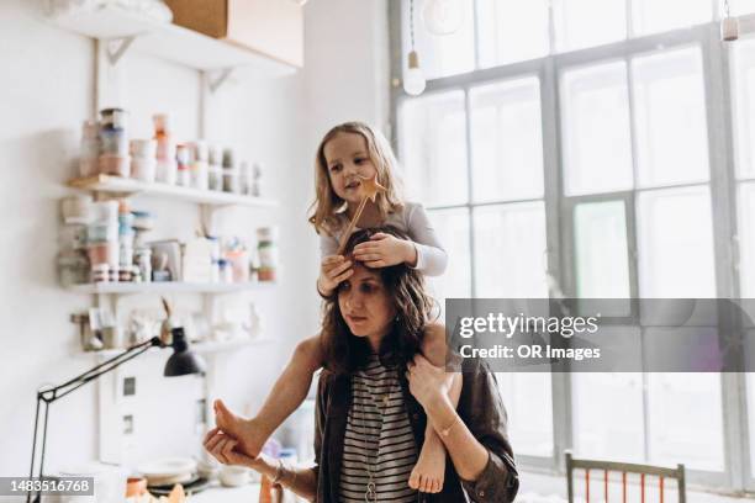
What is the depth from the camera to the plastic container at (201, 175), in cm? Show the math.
Opposite edges: (200, 161), (199, 189)
Physical size parallel to the image plane ≈ 11.0 cm
Apparent size = √((200 - 199)² + (189 - 161)²) = 28 px
Focal length ≈ 660 px
Distance = focal length × physical size / apparent size = 660 × 11.0 / 28 = 259.3 cm
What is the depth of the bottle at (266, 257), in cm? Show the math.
Opposite edges: (266, 226), (266, 282)
Physical size parallel to the image plane ≈ 24.1 cm
Apparent size = 282 - 226 = 56 px
Distance = focal length × physical size / apparent size = 660 × 24.1 / 56 = 284.0 cm
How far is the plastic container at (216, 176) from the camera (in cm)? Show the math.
Opposite edges: (215, 165), (215, 190)
Physical size parallel to the image plane ≈ 10.2 cm
Apparent size = 190 - 165 = 25 px
Distance = focal length × physical size / apparent size = 660 × 10.2 / 25 = 269.3 cm
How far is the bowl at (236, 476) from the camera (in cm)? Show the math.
Opposite edges: (218, 475), (251, 478)
Physical size parallel to the image plane ≈ 12.8 cm
Apparent size = √((251 - 218)² + (478 - 475)²) = 33 px
Distance = focal length × physical size / apparent size = 660 × 12.8 / 33 = 256.0 cm
